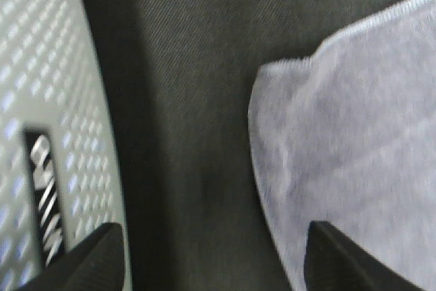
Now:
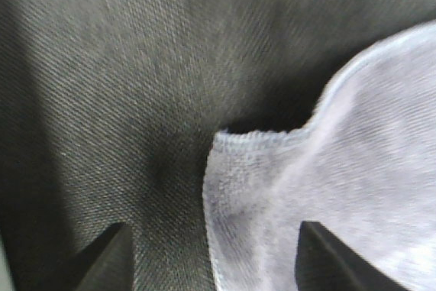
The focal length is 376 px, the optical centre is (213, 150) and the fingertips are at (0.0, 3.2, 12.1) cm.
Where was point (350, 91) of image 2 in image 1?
[336, 51]
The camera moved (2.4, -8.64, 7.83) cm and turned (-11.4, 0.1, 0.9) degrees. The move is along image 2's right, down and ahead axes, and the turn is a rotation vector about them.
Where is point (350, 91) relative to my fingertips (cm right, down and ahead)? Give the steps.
In image 1: (336, 51)
Lens distortion: small
With the camera's turn undone = (336, 51) rotated by (11.4, -0.1, -0.9) degrees = (343, -37)
Disparity in y = -37 − 91 = -128 px
Pixels from centre = -37 − 150 = -187 px
Depth = (focal length × move down − pixels from centre × move ahead) / disparity = (376 × (-8.64) − (-187) × 7.83) / (-128) = (-3248.64 − (-1464.21)) / (-128) = -1784.43 / (-128) = 13.9 cm
Right of the camera = (x − centre x) × depth / focal length = (350 − 213) × 13.9 / 376 = 5.1 cm
Down from the camera = (y − centre y) × depth / focal length = (91 − 150) × 13.9 / 376 = -2.2 cm
Offset = (right, down, depth) − fingertips = (5.1, -2.2, 13.9) − (0.0, 3.2, 12.1) = (5.1, -5.4, 1.8) cm
Between the fingers? no
